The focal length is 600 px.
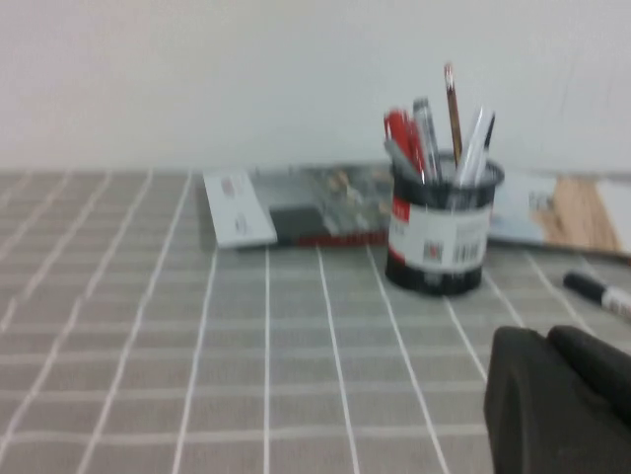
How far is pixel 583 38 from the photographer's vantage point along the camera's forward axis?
72.3cm

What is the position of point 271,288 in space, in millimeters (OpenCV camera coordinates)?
(-32, 37, 506)

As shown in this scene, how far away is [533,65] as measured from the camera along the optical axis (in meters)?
0.737

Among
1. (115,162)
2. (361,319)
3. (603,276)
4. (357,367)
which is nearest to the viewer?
(357,367)

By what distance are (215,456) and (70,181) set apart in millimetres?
518

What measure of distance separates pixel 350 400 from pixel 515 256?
0.266 m

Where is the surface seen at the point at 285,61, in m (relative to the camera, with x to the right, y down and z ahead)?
(-0.029, -0.221, 0.723)

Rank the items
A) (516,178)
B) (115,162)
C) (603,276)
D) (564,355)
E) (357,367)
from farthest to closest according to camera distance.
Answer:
(115,162), (516,178), (603,276), (357,367), (564,355)

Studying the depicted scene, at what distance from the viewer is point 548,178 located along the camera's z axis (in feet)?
2.346

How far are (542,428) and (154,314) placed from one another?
0.420 m

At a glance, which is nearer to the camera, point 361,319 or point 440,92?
point 361,319

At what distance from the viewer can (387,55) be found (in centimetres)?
72.4

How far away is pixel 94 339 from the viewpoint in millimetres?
438

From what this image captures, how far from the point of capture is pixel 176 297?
1.614 ft

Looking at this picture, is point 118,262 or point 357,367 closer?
point 357,367

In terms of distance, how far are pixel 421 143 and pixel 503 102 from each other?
0.314m

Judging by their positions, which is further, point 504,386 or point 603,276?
point 603,276

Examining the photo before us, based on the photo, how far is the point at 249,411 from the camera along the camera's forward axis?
36.9cm

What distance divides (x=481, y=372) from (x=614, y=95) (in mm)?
521

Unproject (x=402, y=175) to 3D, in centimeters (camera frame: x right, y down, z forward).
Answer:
(7.5, -5.6, 47.9)

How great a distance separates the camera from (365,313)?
0.471 metres

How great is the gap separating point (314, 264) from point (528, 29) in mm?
412

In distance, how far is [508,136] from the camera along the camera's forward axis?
77.8 centimetres
